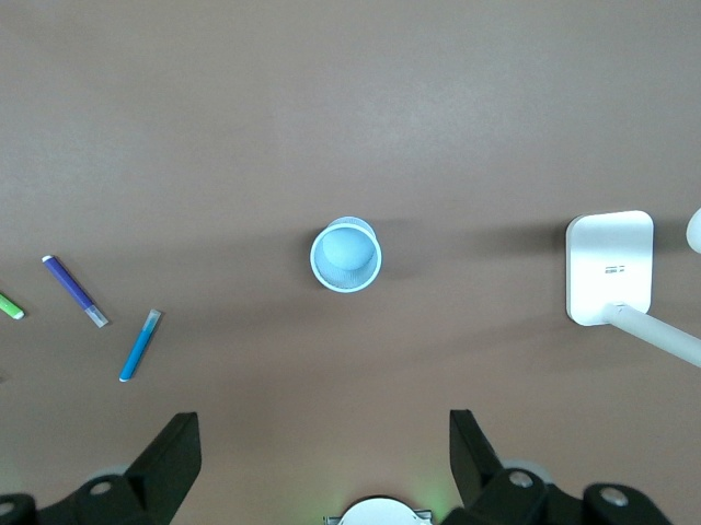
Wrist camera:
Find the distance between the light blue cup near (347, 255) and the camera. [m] Approximately 0.618 meters.
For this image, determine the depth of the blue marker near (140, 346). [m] Approximately 0.653 meters.
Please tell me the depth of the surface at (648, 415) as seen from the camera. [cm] Approximately 67.6 centimeters.
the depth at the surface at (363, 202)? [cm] Approximately 60.9 centimeters.
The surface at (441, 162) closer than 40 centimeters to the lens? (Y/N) N.
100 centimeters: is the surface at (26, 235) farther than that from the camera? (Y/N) N.
